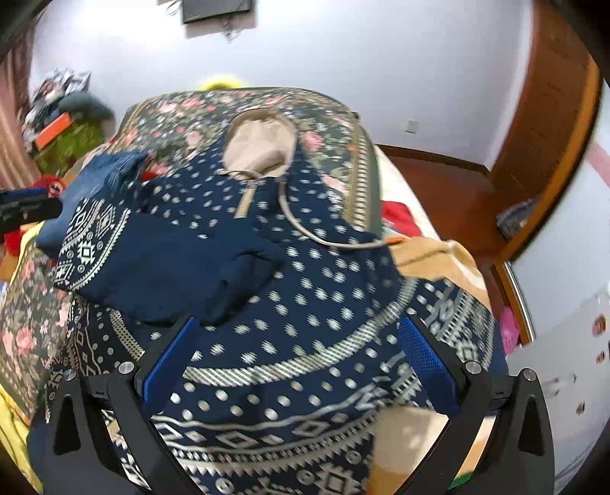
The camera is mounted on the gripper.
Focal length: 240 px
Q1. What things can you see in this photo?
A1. A patterned hooded garment, floral fabric, a pile of items in the corner, a wooden door, a white wall and black gripper jaws with blue pads.

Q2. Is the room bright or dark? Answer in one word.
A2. Bright

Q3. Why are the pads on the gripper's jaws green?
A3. They aren't green; the pads on the jaws are blue.

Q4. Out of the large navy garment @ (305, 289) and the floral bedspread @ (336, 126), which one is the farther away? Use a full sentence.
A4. Of the large navy garment @ (305, 289) and the floral bedspread @ (336, 126), the one with the larger depth is the floral bedspread.

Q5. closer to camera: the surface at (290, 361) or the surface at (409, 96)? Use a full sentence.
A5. Between the surface at (409, 96) and the surface at (290, 361), the nearer to the camera turns out to be the surface at (290, 361).

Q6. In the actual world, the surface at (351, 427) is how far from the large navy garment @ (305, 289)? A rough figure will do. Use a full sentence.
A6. Measured in 3D, the distance from the surface at (351, 427) to the large navy garment @ (305, 289) is 15 centimetres.

